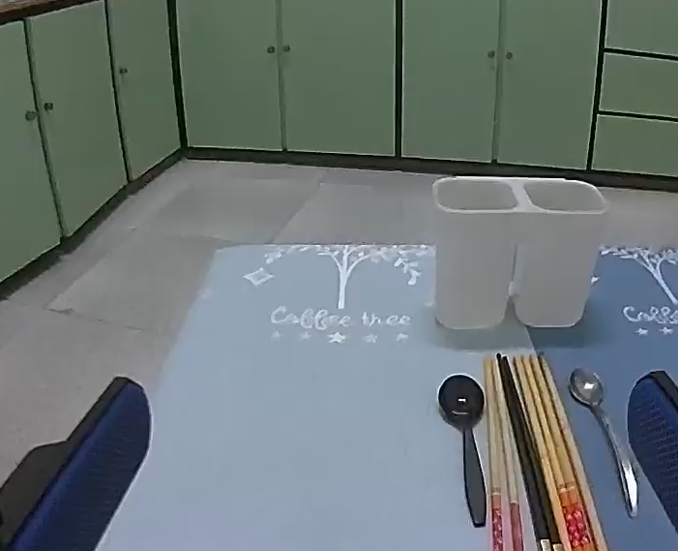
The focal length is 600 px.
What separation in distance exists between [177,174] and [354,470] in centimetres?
211.5

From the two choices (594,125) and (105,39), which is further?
(594,125)

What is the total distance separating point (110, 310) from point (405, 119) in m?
1.285

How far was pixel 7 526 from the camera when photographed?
72 millimetres

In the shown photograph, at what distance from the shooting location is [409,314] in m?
0.562

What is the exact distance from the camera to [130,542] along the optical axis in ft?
1.135

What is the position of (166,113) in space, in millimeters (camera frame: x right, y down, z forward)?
(-713, -642, 2290)

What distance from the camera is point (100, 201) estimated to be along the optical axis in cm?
192.6

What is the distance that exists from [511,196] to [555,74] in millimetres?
1663

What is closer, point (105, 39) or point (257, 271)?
point (257, 271)

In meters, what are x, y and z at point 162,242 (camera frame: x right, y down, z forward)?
(-0.561, -0.096, 1.831)

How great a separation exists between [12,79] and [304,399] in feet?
4.721

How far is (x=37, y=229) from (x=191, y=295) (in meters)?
0.550

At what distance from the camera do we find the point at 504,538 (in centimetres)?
34.0

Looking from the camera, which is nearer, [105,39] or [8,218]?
[8,218]

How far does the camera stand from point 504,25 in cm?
188.2

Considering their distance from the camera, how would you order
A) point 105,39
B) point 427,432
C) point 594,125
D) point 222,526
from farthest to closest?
point 594,125
point 105,39
point 427,432
point 222,526

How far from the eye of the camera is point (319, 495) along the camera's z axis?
0.384 m

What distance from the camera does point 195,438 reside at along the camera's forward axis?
431mm

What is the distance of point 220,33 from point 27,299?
4.198 ft

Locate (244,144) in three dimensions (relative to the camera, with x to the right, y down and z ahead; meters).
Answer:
(-0.399, -0.535, 2.405)

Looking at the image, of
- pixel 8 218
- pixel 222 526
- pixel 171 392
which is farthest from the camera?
pixel 8 218

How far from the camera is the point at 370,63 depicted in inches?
82.36
